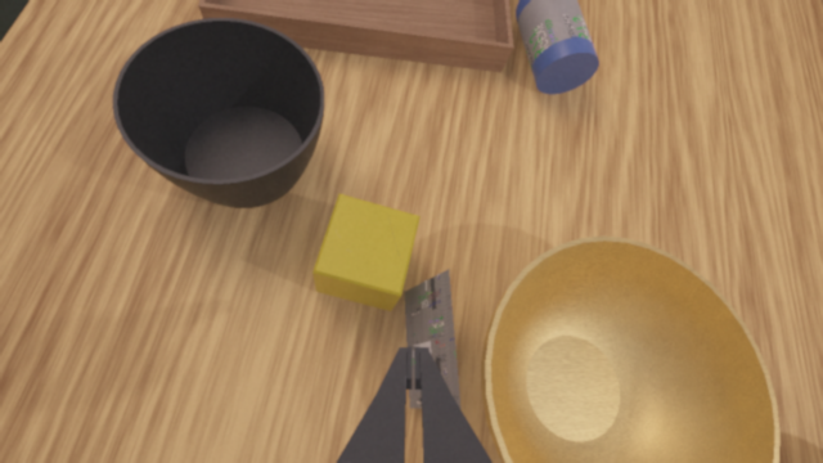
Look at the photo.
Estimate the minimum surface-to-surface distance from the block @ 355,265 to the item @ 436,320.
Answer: About 0.6 centimeters
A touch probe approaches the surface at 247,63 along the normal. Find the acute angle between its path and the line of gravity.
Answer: About 77 degrees
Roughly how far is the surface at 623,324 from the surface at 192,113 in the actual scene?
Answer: About 33.8 centimeters
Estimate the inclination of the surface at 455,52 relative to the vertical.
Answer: About 0 degrees
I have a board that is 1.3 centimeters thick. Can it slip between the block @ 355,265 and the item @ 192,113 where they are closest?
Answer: Yes
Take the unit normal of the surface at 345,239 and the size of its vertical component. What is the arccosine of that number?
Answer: About 0 degrees
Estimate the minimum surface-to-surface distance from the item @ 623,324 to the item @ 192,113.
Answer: About 14.0 centimeters
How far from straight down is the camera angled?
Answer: About 23 degrees
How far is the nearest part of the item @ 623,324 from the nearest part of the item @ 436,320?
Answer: About 1.2 centimeters
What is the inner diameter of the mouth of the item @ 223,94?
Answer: About 11.1 centimeters
